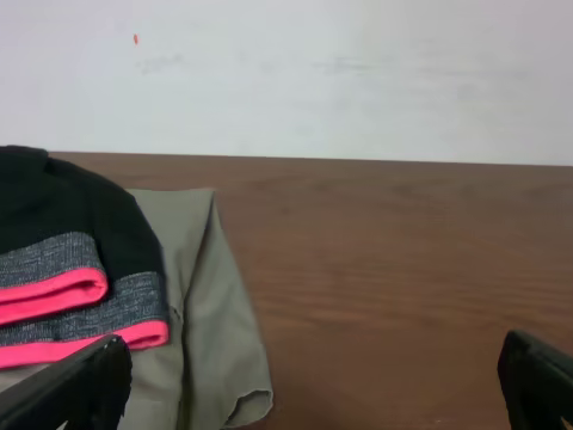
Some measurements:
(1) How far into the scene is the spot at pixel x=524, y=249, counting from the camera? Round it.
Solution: approximately 42 centimetres
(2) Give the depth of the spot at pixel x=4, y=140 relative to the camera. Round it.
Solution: approximately 62 centimetres
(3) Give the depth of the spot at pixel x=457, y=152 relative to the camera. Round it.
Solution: approximately 62 centimetres
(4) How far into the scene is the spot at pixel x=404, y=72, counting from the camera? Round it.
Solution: approximately 56 centimetres
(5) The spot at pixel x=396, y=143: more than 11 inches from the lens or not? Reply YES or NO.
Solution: YES
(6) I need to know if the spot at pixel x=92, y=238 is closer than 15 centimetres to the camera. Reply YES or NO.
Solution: NO
